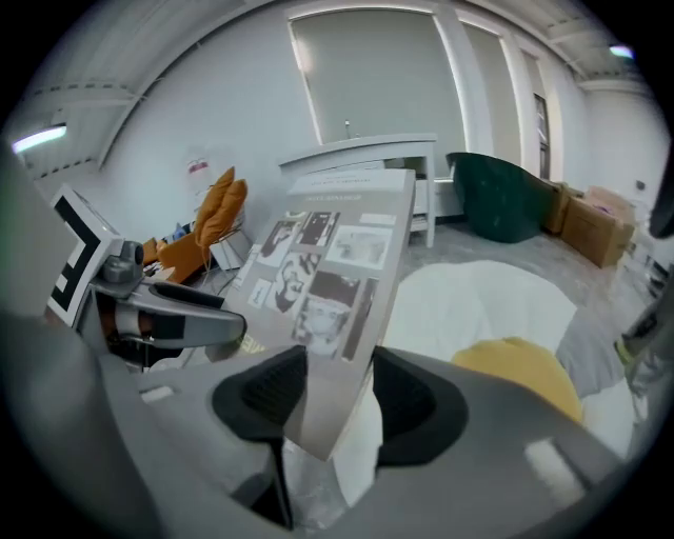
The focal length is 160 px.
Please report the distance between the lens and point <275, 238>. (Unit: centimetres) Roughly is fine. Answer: around 17 centimetres
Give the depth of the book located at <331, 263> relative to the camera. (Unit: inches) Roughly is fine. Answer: around 5 inches
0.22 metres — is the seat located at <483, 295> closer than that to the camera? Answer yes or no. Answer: no
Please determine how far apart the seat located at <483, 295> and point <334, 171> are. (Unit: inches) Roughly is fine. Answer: around 36 inches
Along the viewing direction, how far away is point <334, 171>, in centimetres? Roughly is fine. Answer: around 83 centimetres
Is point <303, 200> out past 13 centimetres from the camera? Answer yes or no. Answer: yes
